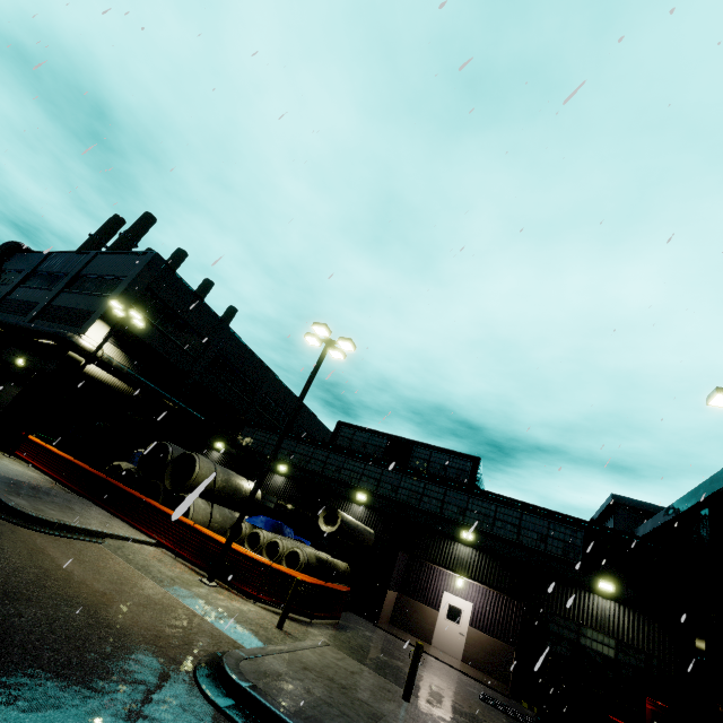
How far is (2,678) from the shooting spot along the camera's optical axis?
173 inches

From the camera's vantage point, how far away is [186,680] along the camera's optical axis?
6059 millimetres

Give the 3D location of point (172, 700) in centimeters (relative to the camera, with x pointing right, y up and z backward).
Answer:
(-281, -504, -536)

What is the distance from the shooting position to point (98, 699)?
4.73 meters

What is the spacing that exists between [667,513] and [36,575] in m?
26.6

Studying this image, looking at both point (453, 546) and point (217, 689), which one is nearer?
point (217, 689)

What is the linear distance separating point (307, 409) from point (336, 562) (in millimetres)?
28892

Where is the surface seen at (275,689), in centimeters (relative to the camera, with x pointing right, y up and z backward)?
(-154, -583, -642)

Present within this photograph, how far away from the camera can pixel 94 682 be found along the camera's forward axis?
5.01 m

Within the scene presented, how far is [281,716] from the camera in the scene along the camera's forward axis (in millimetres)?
5625

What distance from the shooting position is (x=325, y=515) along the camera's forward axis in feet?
53.1

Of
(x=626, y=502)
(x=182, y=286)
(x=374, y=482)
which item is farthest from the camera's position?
(x=626, y=502)

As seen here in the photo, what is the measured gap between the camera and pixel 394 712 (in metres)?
7.75

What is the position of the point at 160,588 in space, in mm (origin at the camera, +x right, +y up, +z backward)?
(-5512, -6226, -9938)

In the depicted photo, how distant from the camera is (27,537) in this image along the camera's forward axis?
9.34 metres

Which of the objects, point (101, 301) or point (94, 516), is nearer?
point (94, 516)

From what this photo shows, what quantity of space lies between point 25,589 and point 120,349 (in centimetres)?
2177

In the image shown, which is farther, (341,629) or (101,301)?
(101,301)

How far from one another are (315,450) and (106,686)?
19.2 m

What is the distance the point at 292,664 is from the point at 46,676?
4749mm

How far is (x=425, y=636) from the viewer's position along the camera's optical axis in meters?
18.3

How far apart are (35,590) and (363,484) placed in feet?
54.3

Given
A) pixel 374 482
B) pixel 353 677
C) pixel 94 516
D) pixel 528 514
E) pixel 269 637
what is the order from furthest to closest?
pixel 374 482 > pixel 528 514 > pixel 94 516 > pixel 269 637 > pixel 353 677
